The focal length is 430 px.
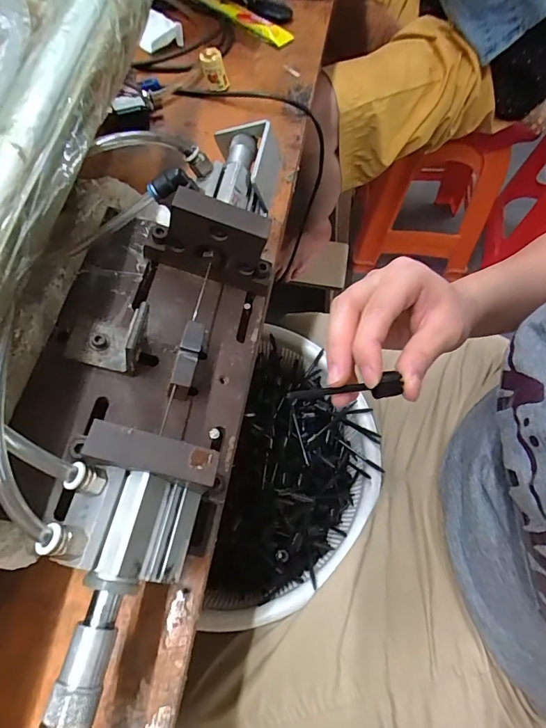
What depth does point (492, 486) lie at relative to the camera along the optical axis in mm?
325

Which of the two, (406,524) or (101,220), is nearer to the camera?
(101,220)

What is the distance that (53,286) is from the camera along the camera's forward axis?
1.090 ft

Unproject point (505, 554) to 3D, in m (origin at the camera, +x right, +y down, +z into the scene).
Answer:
(0.171, 0.140, 0.313)

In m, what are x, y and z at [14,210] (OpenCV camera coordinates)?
(-0.142, -0.084, 0.233)

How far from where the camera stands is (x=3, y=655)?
0.271m

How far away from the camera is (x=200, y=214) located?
0.968ft

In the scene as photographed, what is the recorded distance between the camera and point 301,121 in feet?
1.637

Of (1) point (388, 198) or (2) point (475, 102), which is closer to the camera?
(2) point (475, 102)

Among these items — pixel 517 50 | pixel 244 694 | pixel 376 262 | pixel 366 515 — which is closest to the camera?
pixel 244 694

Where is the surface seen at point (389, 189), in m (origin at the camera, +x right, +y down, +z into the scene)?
(0.282, -0.421, 1.027)

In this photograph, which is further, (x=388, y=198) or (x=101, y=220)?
(x=388, y=198)

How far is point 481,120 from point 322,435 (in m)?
0.711

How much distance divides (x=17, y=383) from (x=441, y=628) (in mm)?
406

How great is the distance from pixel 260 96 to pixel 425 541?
1.757 ft

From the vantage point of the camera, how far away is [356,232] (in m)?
1.230

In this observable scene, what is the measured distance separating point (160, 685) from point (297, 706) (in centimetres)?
18.7

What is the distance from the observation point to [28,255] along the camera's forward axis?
24.3 centimetres

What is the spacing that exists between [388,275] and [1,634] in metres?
0.336

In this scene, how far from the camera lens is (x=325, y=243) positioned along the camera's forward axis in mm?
1115

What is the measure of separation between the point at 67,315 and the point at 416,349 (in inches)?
9.50

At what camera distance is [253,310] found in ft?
1.206

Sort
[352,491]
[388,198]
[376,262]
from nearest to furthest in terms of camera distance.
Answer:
[352,491] < [388,198] < [376,262]
